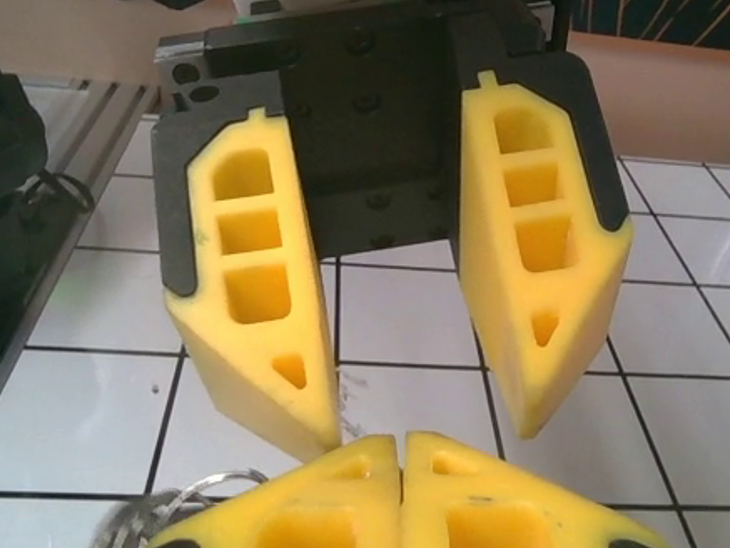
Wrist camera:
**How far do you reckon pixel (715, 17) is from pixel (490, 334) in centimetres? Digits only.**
68.6

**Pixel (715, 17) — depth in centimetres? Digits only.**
65.8

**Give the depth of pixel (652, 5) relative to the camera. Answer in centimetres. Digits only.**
64.9

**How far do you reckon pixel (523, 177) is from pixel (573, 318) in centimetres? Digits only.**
2.8

